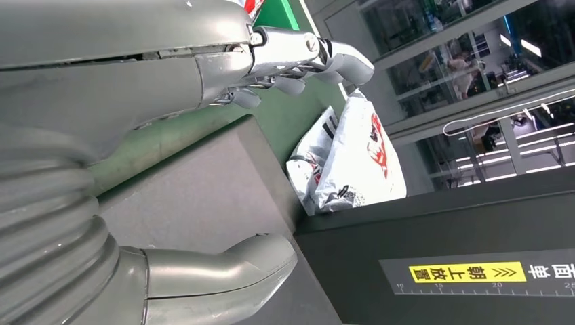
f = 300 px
In this image, the depth of the spot at pixel (515,225) is roughly twenty-three centimetres.
The distance from the camera to the spot at pixel (497,214) is twenty-three centimetres.
Looking through the camera, the spot at pixel (544,208) is about twenty-one centimetres away.
The spot at pixel (538,248) appears at a camera distance of twenty-three centimetres.
The camera's distance to the spot at pixel (569,219) comes out to twenty-one centimetres.
The spot at pixel (493,214) has a depth from the camera of twenty-three centimetres.
